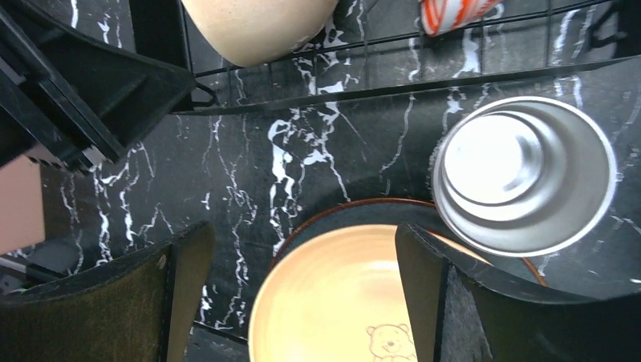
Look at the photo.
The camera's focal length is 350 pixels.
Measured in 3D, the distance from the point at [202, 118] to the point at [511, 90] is 243 millimeters.
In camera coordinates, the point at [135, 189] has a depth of 344 millimeters.
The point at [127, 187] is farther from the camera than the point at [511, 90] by 117 millimeters.
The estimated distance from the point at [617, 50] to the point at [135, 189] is 398 millimeters.
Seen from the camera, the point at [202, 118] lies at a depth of 307 millimeters.
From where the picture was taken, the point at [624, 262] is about 226 millimeters away.
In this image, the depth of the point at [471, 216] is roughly 216 millimeters.
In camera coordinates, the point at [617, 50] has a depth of 209 millimeters.
